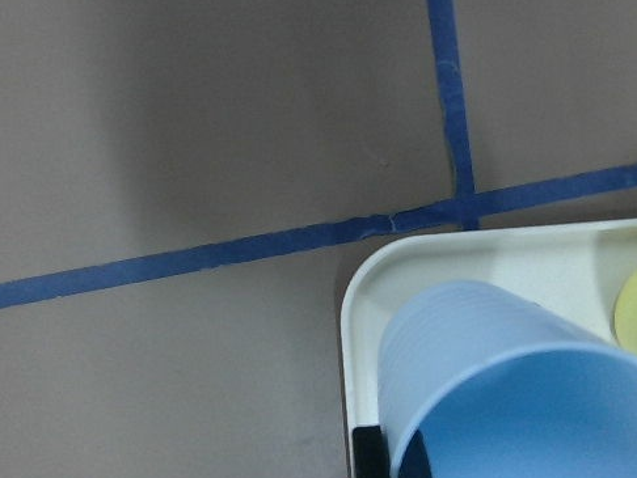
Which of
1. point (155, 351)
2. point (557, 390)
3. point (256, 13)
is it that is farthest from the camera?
point (155, 351)

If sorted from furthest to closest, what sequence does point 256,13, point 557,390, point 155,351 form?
point 155,351 → point 256,13 → point 557,390

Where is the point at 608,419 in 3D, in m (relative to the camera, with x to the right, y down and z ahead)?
(0.086, 0.054, 0.176)

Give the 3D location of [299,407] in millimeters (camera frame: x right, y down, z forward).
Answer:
(-8, 72, 258)

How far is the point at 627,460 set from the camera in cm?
16.9

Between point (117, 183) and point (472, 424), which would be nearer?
point (472, 424)

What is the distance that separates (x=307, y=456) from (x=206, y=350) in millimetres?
65

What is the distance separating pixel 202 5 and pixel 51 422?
0.574ft

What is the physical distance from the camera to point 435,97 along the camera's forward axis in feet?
0.78

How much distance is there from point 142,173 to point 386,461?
0.485ft

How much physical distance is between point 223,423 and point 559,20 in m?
0.21

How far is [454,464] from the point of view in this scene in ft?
0.65

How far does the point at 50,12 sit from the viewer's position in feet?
0.72

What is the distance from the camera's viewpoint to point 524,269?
0.25 metres

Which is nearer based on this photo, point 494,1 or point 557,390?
point 557,390

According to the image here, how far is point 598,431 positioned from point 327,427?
11.7 cm

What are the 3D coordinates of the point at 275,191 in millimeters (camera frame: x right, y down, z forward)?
(-17, -19, 240)

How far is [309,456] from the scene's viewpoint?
263mm

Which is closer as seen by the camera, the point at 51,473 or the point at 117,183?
the point at 117,183

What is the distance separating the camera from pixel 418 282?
24.5 cm

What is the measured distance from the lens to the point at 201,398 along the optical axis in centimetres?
25.4

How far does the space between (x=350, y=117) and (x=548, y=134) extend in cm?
8.1

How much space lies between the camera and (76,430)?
25.2 cm
